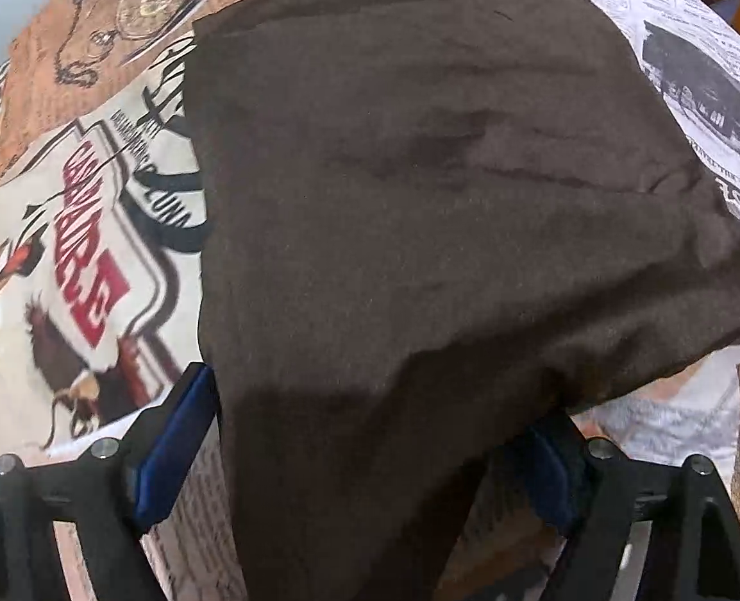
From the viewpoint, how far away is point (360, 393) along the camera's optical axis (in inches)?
4.07

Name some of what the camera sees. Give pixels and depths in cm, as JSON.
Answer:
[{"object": "brown cloth", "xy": [415, 184], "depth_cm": 12.7}]

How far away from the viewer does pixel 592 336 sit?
100 mm

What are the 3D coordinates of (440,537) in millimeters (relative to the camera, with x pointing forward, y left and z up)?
(94, -20, -66)

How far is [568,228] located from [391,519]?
10.2 cm

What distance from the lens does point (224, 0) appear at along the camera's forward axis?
0.280m

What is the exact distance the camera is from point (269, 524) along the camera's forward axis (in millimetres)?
97

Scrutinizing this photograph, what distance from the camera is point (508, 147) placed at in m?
0.134

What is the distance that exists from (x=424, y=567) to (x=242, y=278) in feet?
0.337

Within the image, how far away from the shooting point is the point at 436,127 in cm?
13.6

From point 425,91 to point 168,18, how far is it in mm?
355

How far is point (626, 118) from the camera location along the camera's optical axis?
5.61 inches

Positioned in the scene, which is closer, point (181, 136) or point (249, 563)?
point (249, 563)

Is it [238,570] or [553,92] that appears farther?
[553,92]

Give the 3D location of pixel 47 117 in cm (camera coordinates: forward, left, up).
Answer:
(27.2, 33.5, 18.1)

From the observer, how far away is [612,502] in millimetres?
58

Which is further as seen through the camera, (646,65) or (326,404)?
(646,65)

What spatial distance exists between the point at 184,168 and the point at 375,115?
0.092 metres
